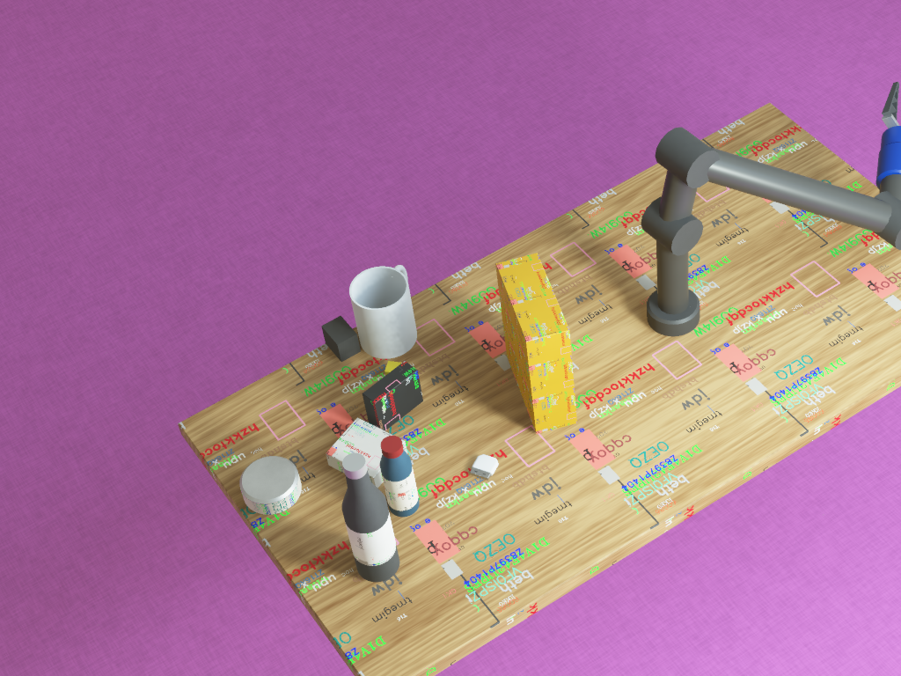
**How far away from the viewer does the box @ (392, 396) sit? Report lengths in feet. Reply in plain English.**
8.3 ft, roughly.

**For the bottle @ (398, 477) and the point at (124, 555), whose distance to the camera is larger? Reply in plain English.**
It's the point at (124, 555).

**i need the depth for the point at (397, 298)
Report lengths in feet. Reply in plain English.**
Around 8.8 ft.

**Distance of the point at (558, 361) from the lens? Report lengths in feet. Reply in plain English.**
8.0 ft or so.

